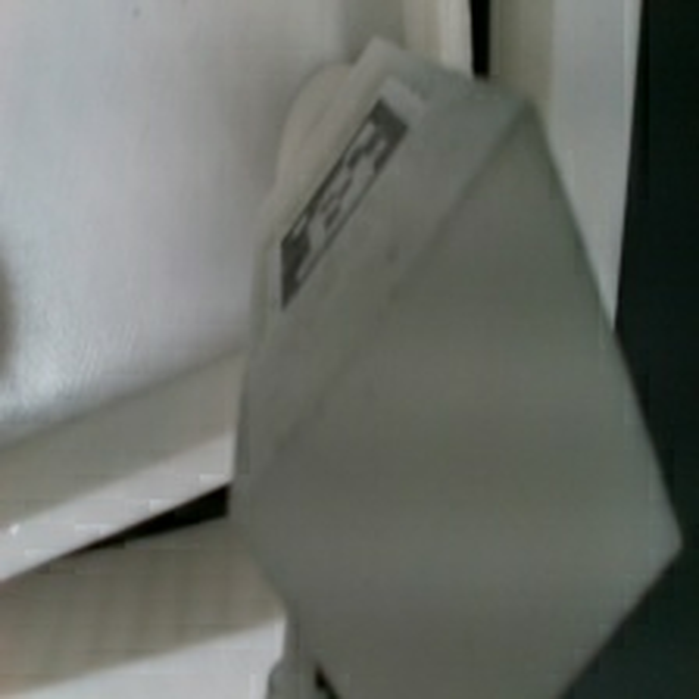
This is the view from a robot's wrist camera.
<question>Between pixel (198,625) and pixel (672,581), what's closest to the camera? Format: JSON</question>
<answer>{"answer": "pixel (198,625)"}</answer>
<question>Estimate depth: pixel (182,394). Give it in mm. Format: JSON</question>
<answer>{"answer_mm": 125}</answer>
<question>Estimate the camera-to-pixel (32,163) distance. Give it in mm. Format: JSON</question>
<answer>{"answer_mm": 110}</answer>
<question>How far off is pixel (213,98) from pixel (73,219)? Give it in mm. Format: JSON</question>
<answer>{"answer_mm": 36}</answer>
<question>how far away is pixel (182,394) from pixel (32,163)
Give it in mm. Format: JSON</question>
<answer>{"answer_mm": 44}</answer>
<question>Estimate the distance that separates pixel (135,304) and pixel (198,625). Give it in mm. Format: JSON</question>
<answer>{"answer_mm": 46}</answer>
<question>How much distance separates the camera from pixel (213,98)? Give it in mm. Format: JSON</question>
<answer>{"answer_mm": 114}</answer>
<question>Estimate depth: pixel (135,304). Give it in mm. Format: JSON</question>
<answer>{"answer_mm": 121}</answer>
